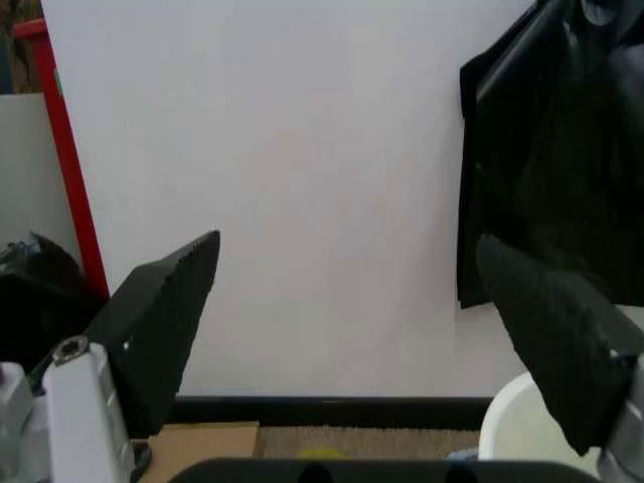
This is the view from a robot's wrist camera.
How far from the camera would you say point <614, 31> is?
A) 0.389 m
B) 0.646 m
A) 0.389 m

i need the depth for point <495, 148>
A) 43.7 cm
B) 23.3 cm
A) 43.7 cm

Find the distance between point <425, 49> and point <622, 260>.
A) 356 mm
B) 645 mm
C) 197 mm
A) 356 mm

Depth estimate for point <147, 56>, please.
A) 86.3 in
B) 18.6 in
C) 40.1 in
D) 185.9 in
B) 18.6 in

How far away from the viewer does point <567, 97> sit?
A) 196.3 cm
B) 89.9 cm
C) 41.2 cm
C) 41.2 cm

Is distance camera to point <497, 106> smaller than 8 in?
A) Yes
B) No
B) No

